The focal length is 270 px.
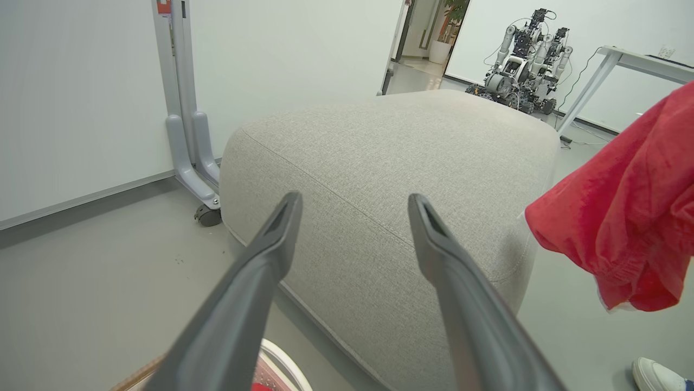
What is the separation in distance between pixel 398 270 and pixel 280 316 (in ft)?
1.120

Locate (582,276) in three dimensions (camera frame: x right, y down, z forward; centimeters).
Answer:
(74.5, 28.8, 81.1)

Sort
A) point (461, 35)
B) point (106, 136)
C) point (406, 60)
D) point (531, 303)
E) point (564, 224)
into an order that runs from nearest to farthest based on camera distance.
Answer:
point (564, 224), point (106, 136), point (531, 303), point (461, 35), point (406, 60)

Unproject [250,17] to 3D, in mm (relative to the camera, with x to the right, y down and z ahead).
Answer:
(-260, -455, 709)

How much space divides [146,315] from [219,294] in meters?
0.589

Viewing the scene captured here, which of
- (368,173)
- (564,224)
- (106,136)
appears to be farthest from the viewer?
(106,136)

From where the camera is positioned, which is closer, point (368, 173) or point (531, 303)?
point (368, 173)

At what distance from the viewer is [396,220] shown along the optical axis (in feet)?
1.096

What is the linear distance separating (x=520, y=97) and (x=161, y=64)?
2.698 m

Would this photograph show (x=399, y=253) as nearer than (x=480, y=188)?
Yes

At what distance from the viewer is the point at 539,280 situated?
76.5 centimetres

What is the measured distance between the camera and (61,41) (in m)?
0.453

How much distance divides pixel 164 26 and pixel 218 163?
15.58 inches

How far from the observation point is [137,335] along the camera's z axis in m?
0.455

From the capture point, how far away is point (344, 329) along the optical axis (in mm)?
389

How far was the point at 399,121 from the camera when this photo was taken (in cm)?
56.0

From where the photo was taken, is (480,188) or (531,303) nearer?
(480,188)

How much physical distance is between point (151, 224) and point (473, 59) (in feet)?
12.817

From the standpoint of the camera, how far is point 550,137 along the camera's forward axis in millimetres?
840

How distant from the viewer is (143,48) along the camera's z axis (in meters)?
0.561

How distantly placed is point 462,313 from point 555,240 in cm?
28.8

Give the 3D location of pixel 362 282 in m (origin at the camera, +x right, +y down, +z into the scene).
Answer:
(0.021, 0.122, 0.336)

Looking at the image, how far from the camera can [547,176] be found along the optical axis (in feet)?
1.858
